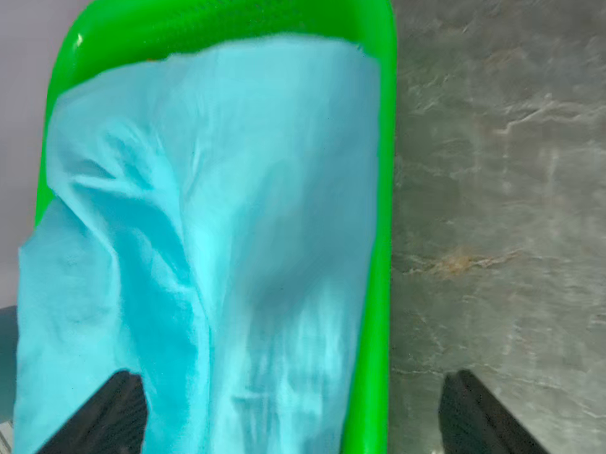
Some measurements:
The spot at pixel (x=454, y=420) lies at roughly 9.5 cm from the camera.
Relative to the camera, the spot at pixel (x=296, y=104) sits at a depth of 14.0 cm.
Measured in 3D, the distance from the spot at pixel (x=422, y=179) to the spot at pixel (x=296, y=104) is 12.0 cm.
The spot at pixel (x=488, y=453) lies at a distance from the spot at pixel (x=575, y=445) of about 16.9 cm.
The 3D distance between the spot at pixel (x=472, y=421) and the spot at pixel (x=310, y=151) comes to 8.5 cm.
